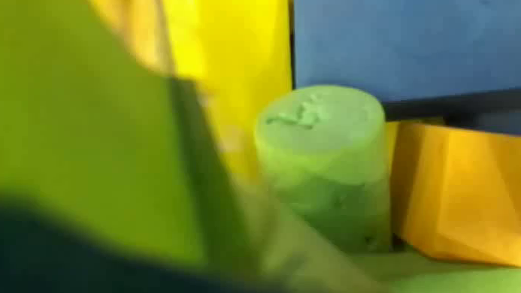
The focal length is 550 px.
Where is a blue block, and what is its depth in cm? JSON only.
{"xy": [419, 30], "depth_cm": 18.3}
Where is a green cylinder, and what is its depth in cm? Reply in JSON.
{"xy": [319, 135], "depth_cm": 16.0}
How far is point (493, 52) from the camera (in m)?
0.173
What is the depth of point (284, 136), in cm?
16.1
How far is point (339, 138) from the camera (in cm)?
15.8
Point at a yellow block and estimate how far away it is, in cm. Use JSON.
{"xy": [465, 170], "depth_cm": 16.3}
